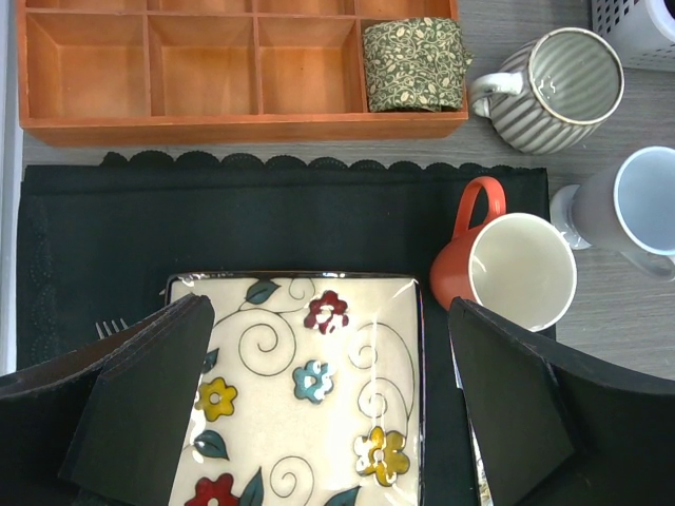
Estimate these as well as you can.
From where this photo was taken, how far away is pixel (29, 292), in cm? Pixel (29, 292) sits about 31.9 centimetres away.
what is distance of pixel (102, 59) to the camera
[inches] Roughly 13.6 inches.
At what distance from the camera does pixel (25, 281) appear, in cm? About 31.9 centimetres from the camera.
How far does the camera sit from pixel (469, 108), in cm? Looks like 38.8 centimetres.
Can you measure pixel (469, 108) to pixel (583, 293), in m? Roughly 0.215 metres in a straight line.
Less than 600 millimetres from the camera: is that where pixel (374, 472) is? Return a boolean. True
